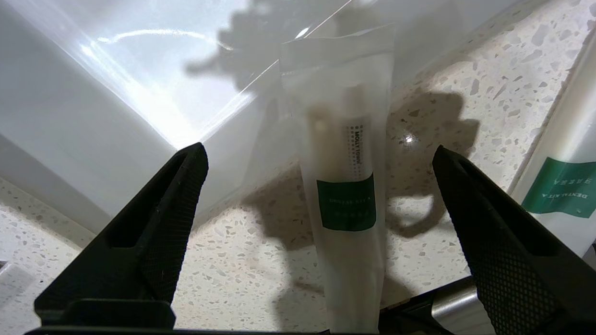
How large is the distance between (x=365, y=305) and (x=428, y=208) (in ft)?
0.23

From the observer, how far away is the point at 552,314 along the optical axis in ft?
0.22

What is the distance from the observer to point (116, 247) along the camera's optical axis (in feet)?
0.27

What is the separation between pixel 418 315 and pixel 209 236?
27.6cm

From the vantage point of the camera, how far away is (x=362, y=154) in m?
0.13

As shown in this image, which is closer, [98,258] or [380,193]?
[98,258]

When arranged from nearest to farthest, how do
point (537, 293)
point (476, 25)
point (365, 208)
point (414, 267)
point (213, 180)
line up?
point (537, 293), point (476, 25), point (365, 208), point (213, 180), point (414, 267)

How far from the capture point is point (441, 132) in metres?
0.13

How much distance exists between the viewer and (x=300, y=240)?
0.563 feet

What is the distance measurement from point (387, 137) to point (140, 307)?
10.9 cm

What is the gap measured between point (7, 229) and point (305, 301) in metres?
0.18

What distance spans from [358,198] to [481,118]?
6.0cm

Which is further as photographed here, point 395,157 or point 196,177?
point 395,157

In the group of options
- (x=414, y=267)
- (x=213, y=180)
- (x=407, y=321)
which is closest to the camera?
(x=213, y=180)

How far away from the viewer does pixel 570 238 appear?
0.478ft

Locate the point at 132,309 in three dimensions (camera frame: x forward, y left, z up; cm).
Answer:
(6.2, 3.4, -2.9)

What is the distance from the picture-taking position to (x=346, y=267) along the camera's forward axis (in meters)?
0.16

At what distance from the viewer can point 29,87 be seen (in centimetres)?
17.4

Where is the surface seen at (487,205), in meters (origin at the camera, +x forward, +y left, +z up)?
(0.093, -0.057, -0.011)

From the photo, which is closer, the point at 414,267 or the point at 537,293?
the point at 537,293

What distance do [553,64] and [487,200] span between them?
0.06m

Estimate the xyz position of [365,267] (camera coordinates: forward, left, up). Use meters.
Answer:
(0.163, -0.035, -0.052)

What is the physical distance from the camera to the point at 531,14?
10.6cm
